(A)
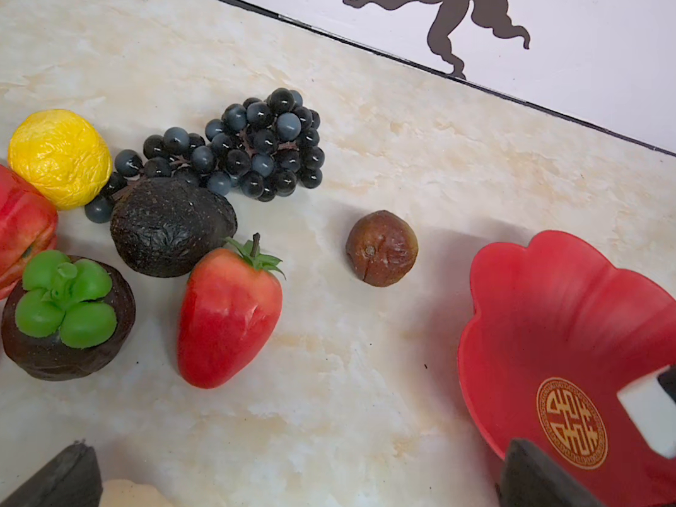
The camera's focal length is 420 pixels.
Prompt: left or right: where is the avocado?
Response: Left

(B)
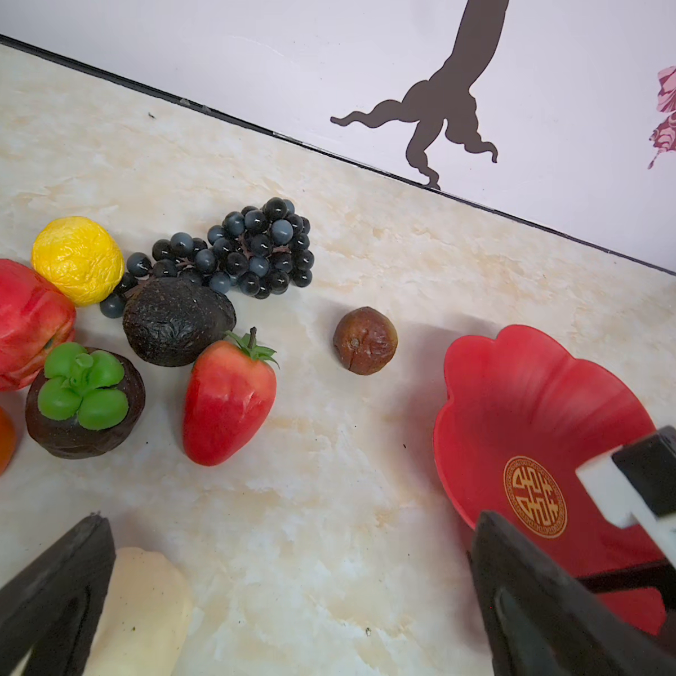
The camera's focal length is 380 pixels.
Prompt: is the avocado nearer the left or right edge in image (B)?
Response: Left

